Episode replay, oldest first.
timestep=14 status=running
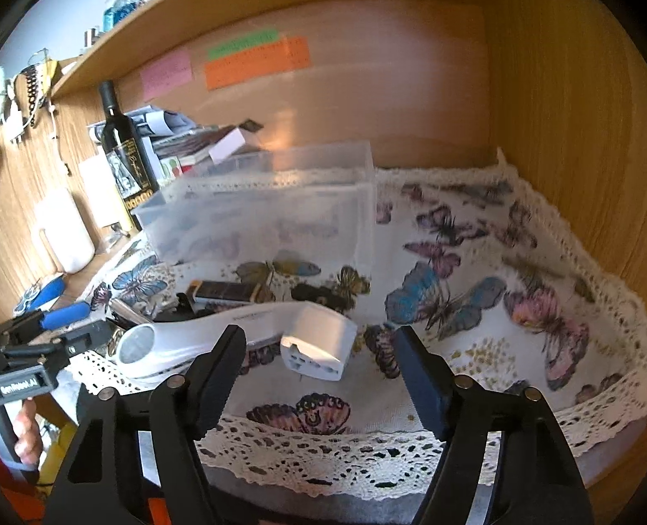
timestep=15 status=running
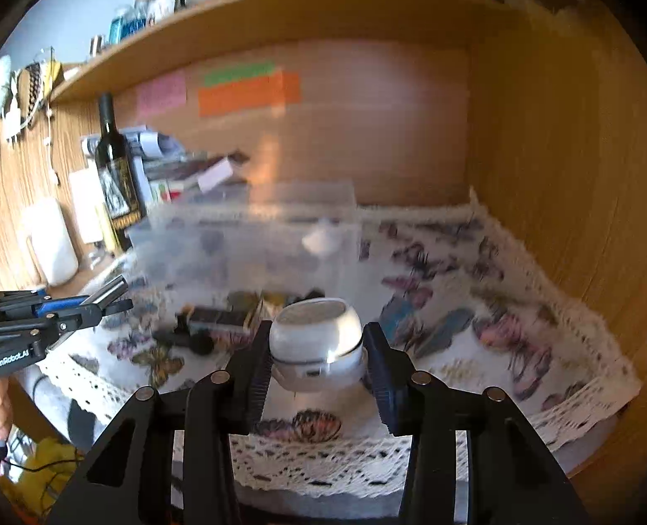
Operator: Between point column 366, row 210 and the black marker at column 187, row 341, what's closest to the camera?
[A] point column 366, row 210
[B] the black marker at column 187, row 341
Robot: B
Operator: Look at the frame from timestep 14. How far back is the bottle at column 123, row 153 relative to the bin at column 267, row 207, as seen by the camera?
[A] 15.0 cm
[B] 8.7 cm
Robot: B
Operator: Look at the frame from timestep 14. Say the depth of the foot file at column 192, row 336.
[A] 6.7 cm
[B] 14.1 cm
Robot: B
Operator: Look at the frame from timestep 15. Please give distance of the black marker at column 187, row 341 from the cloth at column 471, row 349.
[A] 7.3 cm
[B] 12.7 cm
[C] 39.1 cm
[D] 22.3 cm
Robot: D
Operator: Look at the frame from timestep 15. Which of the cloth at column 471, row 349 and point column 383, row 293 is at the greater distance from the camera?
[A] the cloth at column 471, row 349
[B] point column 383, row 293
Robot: B
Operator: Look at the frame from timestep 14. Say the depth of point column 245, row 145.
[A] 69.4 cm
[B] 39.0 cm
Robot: B
